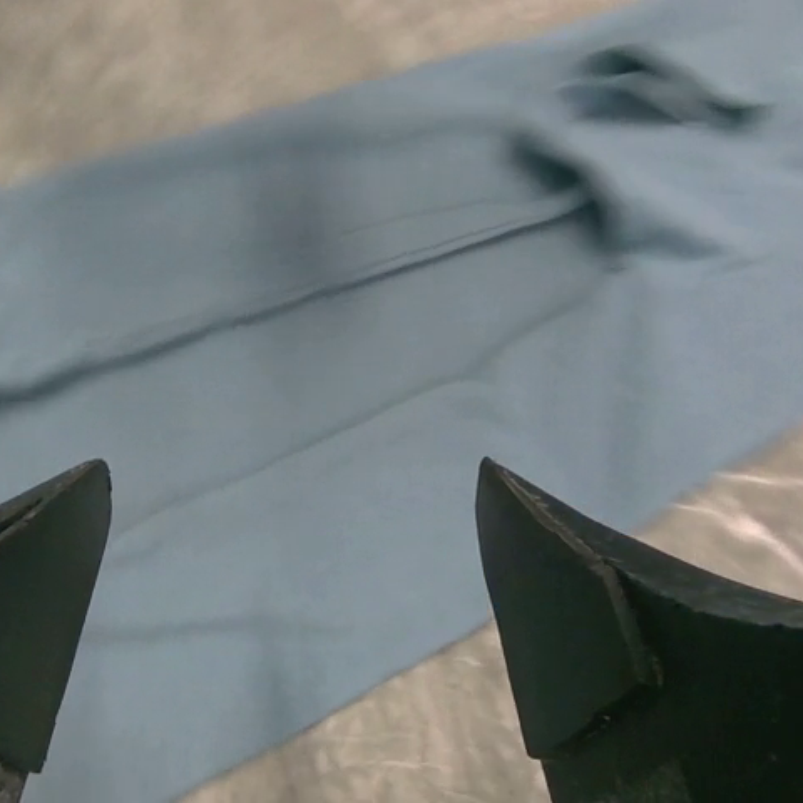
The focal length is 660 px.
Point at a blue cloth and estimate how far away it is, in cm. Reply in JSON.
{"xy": [542, 255], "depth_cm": 36.0}
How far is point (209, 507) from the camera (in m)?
0.302
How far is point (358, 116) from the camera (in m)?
0.360
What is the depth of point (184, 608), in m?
0.291
